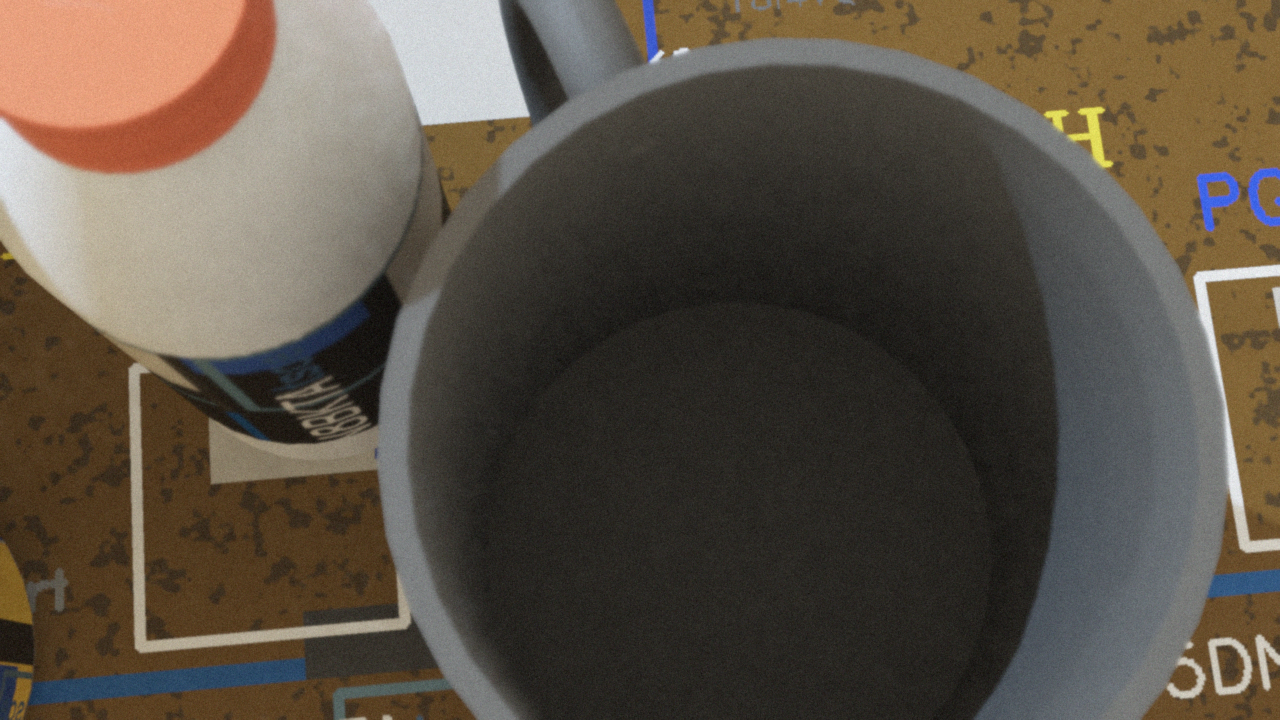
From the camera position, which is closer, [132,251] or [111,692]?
[132,251]

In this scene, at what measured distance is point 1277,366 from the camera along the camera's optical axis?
0.275 metres

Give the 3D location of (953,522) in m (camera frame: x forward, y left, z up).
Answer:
(0.265, -0.050, -0.026)

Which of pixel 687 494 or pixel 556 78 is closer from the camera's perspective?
pixel 556 78

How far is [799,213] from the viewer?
22.6 centimetres

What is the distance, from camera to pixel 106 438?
0.271m

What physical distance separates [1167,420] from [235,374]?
111 mm

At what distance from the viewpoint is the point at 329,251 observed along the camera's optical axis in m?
0.187

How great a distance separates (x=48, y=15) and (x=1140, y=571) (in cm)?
12.5

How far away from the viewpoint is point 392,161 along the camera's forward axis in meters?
0.190

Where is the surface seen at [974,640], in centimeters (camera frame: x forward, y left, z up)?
(26.1, -5.2, -4.4)

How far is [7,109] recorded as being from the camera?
153 millimetres

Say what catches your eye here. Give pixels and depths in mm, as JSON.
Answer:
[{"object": "mug", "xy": [796, 400], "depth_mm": 269}]

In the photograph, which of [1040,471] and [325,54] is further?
[1040,471]

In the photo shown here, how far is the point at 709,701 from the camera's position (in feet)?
0.849

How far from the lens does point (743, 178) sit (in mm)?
213

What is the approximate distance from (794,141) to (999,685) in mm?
81

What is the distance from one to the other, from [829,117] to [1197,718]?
129 millimetres
